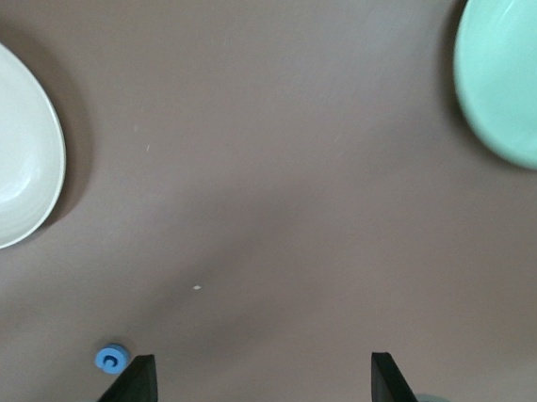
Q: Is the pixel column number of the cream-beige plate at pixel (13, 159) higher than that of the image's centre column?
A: No
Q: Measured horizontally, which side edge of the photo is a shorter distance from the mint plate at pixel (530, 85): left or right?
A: Right
